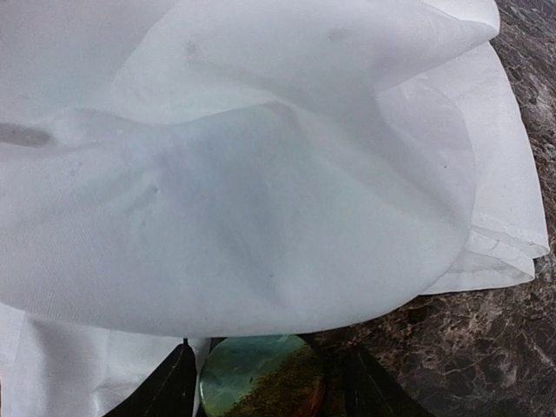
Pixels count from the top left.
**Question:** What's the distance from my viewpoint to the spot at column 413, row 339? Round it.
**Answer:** Somewhere near 10 cm.

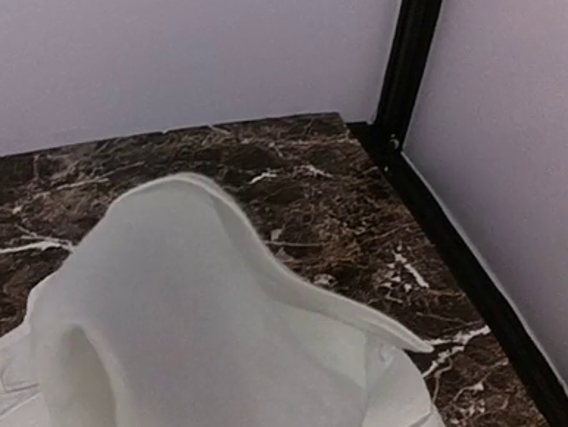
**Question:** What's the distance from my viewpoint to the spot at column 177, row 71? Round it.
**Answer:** Somewhere near 45 cm.

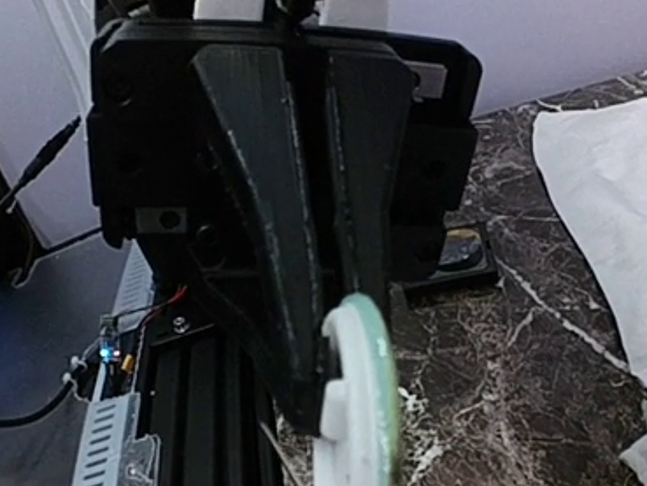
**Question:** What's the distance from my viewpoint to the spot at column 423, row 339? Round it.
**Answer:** Somewhere near 39 cm.

